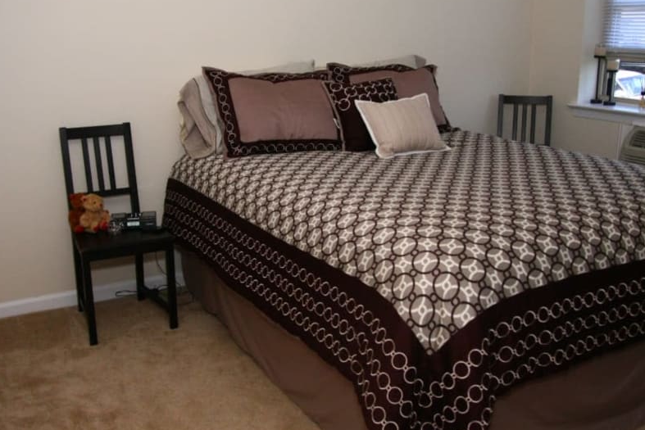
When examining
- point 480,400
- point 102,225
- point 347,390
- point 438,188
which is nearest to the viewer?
point 480,400

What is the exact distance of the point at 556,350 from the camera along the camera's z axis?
1.93 m

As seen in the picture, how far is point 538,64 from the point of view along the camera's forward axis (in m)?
4.50

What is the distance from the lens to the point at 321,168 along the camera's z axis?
9.25ft

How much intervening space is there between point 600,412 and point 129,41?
251 centimetres

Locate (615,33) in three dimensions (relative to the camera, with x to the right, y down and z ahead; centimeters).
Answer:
(177, -110, 416)

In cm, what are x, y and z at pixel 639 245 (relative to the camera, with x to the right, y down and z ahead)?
(97, 9, 212)

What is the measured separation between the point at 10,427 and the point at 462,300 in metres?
1.60

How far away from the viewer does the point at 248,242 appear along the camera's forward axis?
102 inches

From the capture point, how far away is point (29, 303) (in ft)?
10.5

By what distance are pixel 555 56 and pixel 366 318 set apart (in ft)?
10.2

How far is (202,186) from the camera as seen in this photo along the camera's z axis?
3.00 m

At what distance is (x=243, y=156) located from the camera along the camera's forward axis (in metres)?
3.08

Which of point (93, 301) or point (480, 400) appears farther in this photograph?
point (93, 301)

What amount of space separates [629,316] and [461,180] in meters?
0.79

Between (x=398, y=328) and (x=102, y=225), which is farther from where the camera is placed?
(x=102, y=225)

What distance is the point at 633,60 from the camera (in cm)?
410

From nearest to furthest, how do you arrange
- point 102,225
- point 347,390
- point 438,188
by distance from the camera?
point 347,390, point 438,188, point 102,225

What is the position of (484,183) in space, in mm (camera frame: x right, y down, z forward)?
(606, -117, 2564)

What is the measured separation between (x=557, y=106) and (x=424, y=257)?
2965 mm

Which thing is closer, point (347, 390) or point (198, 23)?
point (347, 390)

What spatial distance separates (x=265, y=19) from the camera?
11.6ft

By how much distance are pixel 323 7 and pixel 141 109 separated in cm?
115
